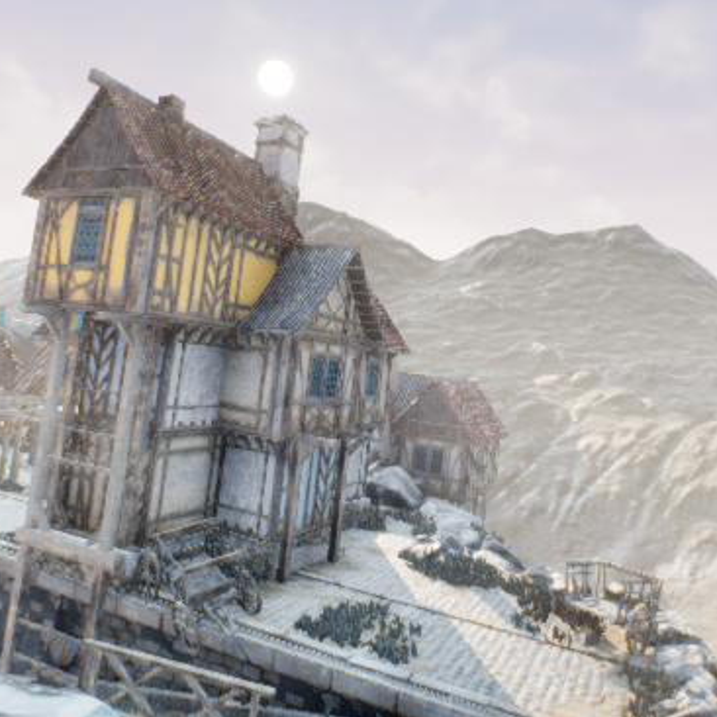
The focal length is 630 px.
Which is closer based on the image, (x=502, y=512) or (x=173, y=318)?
(x=173, y=318)

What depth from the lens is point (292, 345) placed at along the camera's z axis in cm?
1821

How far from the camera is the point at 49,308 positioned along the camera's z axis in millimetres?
16993

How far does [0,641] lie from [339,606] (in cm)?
916

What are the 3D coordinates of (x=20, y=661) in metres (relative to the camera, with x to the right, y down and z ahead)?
(-8.69, 7.70, 17.36)

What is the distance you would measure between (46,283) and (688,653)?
61.0 ft

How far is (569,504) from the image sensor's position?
183ft

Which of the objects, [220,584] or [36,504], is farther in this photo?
[36,504]

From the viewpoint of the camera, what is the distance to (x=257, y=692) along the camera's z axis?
10.3 metres

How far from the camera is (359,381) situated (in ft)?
78.2

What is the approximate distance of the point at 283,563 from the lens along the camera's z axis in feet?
60.2

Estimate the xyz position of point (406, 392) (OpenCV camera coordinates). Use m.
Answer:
(2.78, 1.78, 35.81)

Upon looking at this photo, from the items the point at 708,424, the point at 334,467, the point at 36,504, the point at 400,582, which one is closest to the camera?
the point at 36,504

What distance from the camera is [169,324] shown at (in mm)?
16753

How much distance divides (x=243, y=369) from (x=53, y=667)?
8765mm

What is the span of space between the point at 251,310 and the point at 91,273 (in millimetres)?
4766

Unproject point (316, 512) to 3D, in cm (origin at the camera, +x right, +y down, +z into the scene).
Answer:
(-129, 474, 2043)

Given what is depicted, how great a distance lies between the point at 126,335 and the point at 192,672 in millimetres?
8409

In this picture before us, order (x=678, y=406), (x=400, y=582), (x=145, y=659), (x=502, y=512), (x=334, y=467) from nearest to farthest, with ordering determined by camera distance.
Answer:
(x=145, y=659)
(x=400, y=582)
(x=334, y=467)
(x=502, y=512)
(x=678, y=406)

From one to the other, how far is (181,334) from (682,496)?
167 feet

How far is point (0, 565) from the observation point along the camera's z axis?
59.5 feet

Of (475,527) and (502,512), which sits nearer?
(475,527)

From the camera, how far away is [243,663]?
48.7 feet
